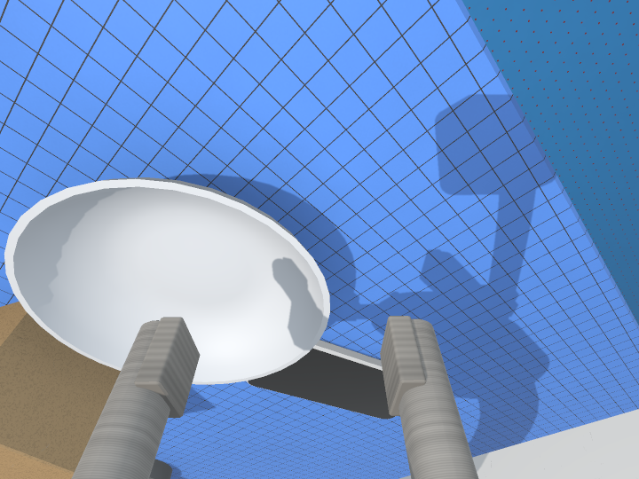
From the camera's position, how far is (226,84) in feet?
0.404

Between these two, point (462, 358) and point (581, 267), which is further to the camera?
point (462, 358)

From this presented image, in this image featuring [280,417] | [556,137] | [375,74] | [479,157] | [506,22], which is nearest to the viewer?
[375,74]

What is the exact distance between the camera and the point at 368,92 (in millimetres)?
126

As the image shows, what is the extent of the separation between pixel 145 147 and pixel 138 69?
30 mm

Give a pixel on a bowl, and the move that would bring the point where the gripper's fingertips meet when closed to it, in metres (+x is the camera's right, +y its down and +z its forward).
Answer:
(168, 270), offset (-0.070, -0.015, 0.070)

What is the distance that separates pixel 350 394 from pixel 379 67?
0.232 m

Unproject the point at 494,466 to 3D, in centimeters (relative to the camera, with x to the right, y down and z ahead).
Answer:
(22.9, 29.6, 43.7)

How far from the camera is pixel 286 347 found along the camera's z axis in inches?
7.50

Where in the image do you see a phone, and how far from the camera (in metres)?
[333, 380], 0.248 metres

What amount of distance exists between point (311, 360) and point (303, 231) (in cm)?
10.6

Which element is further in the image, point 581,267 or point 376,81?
point 581,267

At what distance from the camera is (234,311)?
0.200 metres

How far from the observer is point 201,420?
30.5 centimetres

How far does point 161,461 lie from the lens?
1.203ft

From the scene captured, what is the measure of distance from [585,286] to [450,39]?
0.172 meters

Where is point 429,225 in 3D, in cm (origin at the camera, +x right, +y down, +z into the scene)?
(5.5, -0.7, 16.8)

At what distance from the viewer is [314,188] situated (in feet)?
0.500

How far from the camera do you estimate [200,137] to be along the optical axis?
0.136 metres
